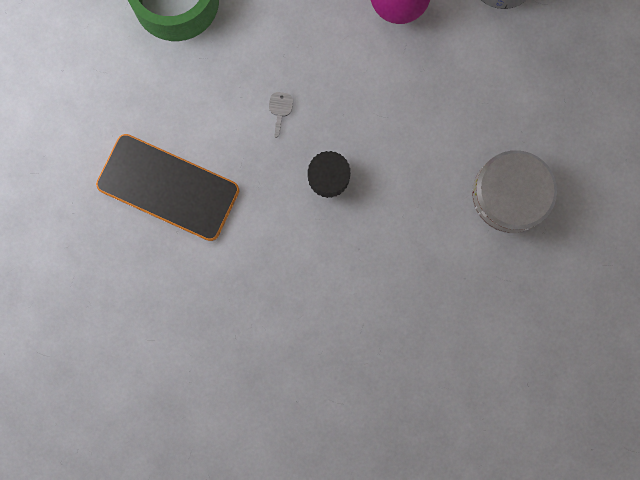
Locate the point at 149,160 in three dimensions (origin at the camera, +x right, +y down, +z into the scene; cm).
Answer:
(-18.4, -8.6, 93.5)

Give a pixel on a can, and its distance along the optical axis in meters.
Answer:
[514, 191], 0.906 meters

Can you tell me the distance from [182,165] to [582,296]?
0.453m

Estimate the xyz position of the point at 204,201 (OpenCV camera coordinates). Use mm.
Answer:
(-124, -41, 930)

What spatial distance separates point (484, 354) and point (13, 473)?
0.510 metres

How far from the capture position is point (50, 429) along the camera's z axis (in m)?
0.907

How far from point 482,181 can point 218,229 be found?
0.284 meters

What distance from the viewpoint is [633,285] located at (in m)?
0.930

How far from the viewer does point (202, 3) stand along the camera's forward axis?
0.916 metres

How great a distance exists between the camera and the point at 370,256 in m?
0.932

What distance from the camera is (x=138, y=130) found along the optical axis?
0.948 metres

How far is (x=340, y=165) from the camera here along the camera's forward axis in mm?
915

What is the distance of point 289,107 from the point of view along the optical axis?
948mm

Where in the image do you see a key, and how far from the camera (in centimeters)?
(280, 108), 94.8 centimeters

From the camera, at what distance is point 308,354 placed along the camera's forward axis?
0.919 metres

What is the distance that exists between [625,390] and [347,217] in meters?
0.347
